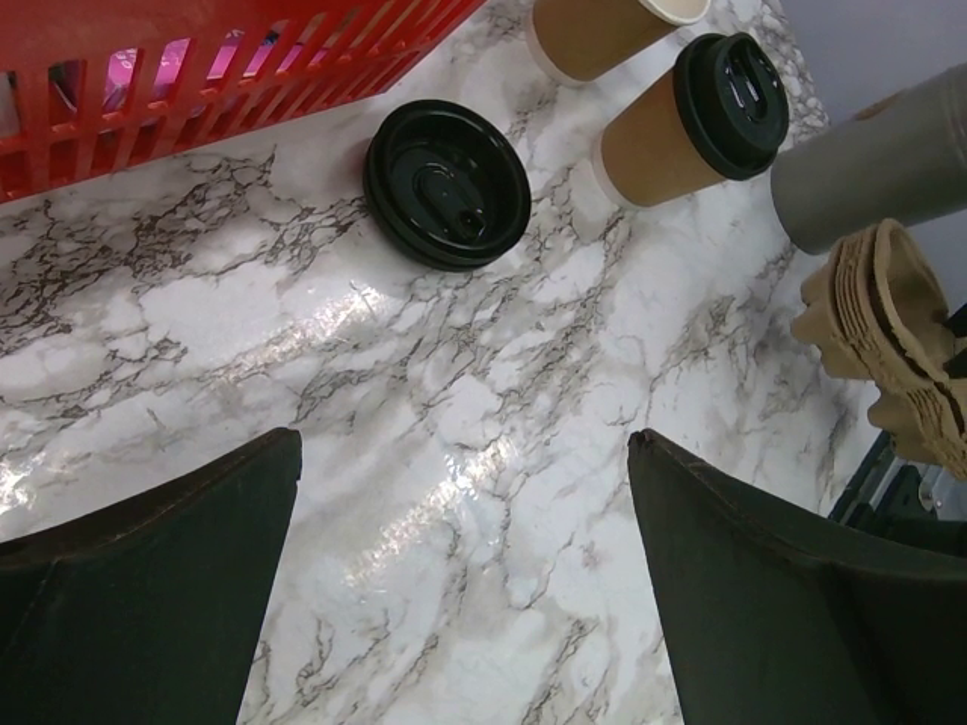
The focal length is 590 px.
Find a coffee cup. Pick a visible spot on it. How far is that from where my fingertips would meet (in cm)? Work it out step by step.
Where the fingertips would meet: at (462, 444), depth ≈ 14.9 cm
Coffee cup: at (710, 124), depth ≈ 33.0 cm
Ahead = object depth - fingertip depth = 33.0 - 14.9 = 18.1 cm
Right of the fingertips ≈ 13.2 cm
Down from the fingertips ≈ -15.7 cm
Total distance = √(ahead² + right² + down²) = √(18.1² + 13.2² + (-15.7)²) = 27.4 cm
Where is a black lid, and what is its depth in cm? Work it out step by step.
Position in the image: (444, 180)
Edge pixels: (382, 123), (509, 249)
Size in the image = √((509 - 382)² + (249 - 123)²) = 179 px
True size ≈ 8.8 cm
Depth = focal length × true size / size in the image = 590 × 8.8 / 179 = 29.0 cm
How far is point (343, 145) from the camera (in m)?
0.309
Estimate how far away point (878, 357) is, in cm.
39.1
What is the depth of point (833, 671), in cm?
6.4
